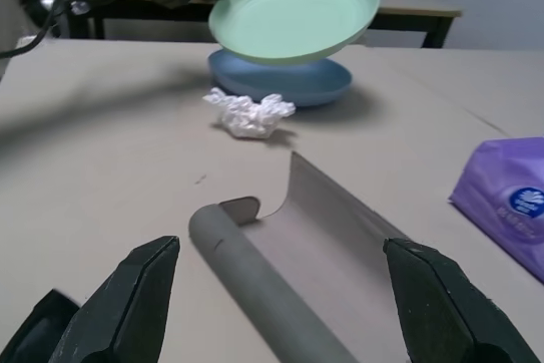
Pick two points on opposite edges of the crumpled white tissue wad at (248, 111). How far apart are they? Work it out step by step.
Actual size ≈ 4.0 cm
Edges: (246, 137), (250, 97)
Size in pixels = √((250 − 246)² + (137 − 97)²) = 40 px
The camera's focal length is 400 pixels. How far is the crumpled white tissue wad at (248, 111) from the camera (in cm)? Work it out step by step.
Distance = focal length × actual size / size in pixels = 400 × 4.0 / 40 = 40.0 cm
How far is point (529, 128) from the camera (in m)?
0.515
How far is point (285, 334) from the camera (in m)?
0.206
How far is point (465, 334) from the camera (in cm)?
7.8
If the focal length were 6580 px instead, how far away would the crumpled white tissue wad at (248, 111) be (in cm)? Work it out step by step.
Distance = focal length × actual size / size in pixels = 6580 × 4.0 / 40 = 658.0 cm
